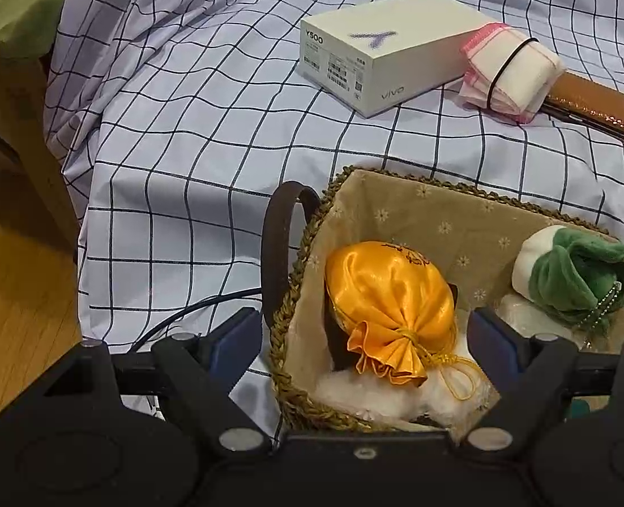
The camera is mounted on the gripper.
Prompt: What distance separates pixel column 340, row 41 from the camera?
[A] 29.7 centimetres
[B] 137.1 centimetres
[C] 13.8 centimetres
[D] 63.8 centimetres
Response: [A] 29.7 centimetres

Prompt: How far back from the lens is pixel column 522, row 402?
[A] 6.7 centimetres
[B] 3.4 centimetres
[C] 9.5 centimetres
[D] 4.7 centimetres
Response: [A] 6.7 centimetres

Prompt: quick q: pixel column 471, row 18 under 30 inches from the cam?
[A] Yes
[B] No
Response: [A] Yes

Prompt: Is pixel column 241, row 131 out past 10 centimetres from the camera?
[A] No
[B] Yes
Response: [B] Yes

